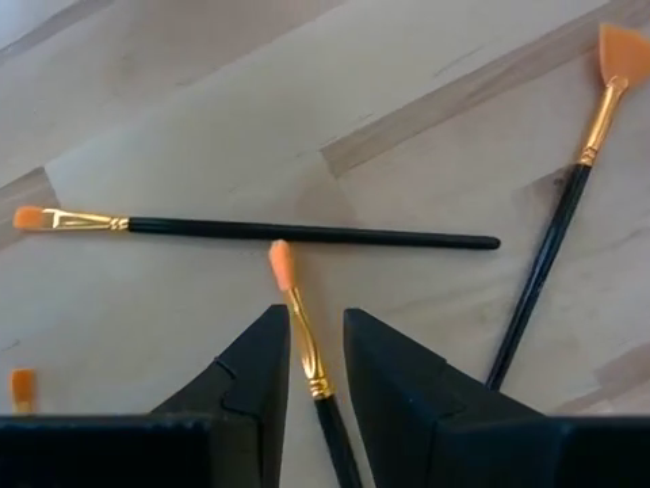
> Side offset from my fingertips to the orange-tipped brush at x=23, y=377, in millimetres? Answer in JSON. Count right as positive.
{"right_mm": -104}
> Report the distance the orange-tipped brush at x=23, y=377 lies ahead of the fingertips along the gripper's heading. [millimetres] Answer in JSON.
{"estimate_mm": 39}
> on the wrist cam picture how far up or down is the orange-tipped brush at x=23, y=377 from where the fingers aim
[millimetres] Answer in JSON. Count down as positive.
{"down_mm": 45}
